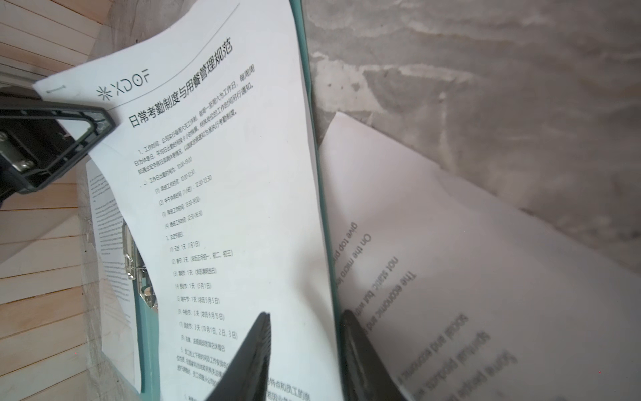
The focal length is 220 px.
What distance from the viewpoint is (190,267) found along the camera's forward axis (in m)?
0.179

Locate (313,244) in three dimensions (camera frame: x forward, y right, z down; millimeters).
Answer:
(106, 4, 21)

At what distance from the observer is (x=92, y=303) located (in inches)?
17.12

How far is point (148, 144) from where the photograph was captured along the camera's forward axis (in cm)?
19.1

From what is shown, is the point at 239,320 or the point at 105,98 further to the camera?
the point at 105,98

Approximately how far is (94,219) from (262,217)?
45.1 centimetres

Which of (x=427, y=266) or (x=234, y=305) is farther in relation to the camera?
(x=234, y=305)

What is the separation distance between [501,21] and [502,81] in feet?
0.052

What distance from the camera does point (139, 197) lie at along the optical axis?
215 millimetres

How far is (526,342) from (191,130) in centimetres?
19.7

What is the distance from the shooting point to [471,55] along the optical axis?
0.068 metres

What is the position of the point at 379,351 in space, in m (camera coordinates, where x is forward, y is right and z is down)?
(0.088, 0.029, 0.057)

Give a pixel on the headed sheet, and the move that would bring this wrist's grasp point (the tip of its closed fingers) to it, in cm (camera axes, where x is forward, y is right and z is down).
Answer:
[225, 174], offset (5.1, -5.0, -6.4)

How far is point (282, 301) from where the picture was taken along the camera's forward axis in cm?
12.1

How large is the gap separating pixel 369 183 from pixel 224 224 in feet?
0.332

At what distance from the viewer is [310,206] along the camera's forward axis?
106 mm

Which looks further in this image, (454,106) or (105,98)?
(105,98)

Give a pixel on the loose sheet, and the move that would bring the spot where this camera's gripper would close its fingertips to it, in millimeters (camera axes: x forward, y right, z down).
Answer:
[451, 260], offset (-22, 48, -31)

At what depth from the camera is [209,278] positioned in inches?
6.42
